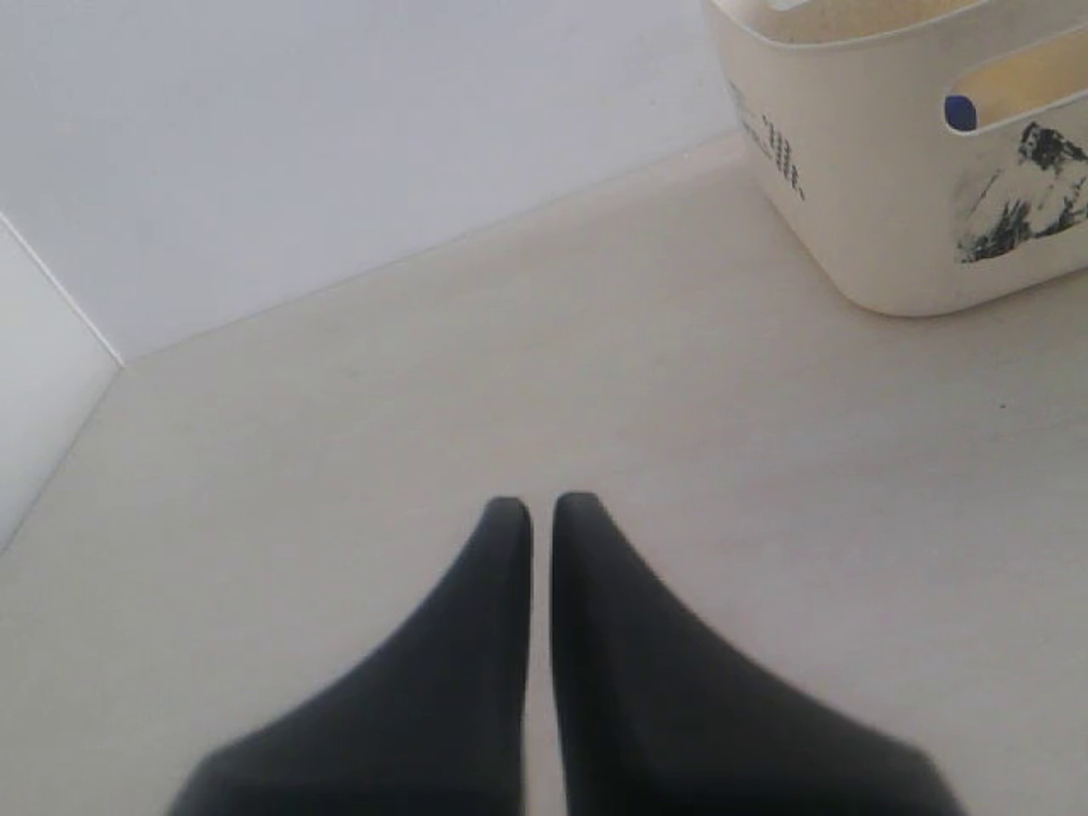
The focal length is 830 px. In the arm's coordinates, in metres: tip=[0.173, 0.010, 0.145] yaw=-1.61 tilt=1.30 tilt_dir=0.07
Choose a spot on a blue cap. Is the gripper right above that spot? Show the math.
Blue cap: pixel (959, 114)
Where the gripper would land: below the picture
Error right in the picture ~ 0.153 m
Error up in the picture ~ 0.275 m
Picture right, in the arm's axes = (cos(yaw), sin(yaw)) = (cos(-1.61), sin(-1.61)) = (-0.039, -0.999)
Picture up, in the arm's axes = (-sin(yaw), cos(yaw)) = (0.999, -0.039)
Move = error right * picture right + error up * picture up = 0.153 * (-0.039, -0.999) + 0.275 * (0.999, -0.039) = (0.269, -0.164) m
New position = tip + move = (0.173, 0.010) + (0.269, -0.164) = (0.442, -0.154) m
Distance to move = sqrt(0.269**2 + (-0.164)**2) = 0.315 m
Lined up (within 0.02 m)? 0.315 >= 0.02, so no
